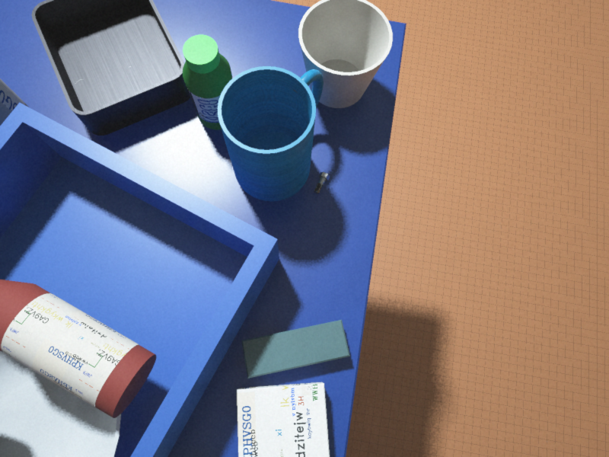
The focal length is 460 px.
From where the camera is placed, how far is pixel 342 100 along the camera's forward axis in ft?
1.56

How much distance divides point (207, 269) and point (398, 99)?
0.94 metres

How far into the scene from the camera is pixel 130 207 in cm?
45.6

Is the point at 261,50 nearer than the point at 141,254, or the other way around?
the point at 141,254

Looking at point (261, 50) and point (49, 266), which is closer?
point (49, 266)

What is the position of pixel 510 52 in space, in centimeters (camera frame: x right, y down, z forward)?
(57.5, -49.0, 128.1)

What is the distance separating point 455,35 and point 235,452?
49.41 inches

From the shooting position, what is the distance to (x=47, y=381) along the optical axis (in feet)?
1.33

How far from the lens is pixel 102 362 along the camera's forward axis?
326 millimetres

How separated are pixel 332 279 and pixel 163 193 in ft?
0.58

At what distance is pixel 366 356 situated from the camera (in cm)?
104.2

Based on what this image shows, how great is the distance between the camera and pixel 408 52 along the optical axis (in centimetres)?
127.1

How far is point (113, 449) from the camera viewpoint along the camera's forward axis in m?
0.36

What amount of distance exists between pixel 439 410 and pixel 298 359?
29.05 inches

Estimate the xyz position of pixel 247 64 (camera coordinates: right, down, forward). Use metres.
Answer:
(-0.064, -0.182, 0.510)

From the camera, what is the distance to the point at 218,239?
438mm

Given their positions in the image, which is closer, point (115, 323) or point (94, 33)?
point (115, 323)
